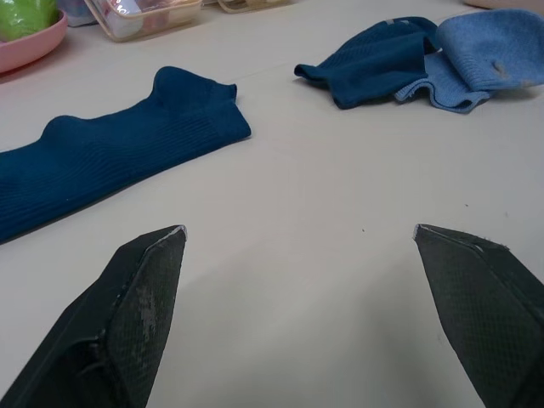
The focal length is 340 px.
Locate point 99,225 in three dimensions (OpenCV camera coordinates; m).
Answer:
(-0.080, 0.011, 0.157)

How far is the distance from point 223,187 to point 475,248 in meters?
0.12

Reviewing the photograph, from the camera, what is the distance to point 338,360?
0.11 metres

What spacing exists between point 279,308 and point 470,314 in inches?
2.46

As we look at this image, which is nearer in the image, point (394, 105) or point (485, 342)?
point (485, 342)

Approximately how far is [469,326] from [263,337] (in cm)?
6.2

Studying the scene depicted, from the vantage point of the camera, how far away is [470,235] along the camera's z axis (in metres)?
0.08

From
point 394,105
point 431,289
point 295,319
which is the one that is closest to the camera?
point 431,289

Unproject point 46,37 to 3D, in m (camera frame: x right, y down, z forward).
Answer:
(-0.205, -0.150, 0.306)

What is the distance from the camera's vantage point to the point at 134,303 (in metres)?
0.07

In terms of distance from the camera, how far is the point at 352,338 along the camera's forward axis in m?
0.11

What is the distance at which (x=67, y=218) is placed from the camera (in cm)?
16.2

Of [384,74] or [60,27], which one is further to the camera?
[60,27]

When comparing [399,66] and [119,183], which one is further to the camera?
[399,66]

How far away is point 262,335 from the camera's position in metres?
0.11

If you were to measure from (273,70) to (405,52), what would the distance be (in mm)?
105

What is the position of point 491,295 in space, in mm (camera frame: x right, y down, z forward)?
(44, 18, 66)

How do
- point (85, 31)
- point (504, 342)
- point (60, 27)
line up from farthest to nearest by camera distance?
point (85, 31)
point (60, 27)
point (504, 342)

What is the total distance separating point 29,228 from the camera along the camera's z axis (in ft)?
0.52

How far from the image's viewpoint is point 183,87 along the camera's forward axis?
0.23 metres

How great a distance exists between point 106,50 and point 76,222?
257 millimetres

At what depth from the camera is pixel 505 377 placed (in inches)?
2.48

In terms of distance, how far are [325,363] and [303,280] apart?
0.101 ft
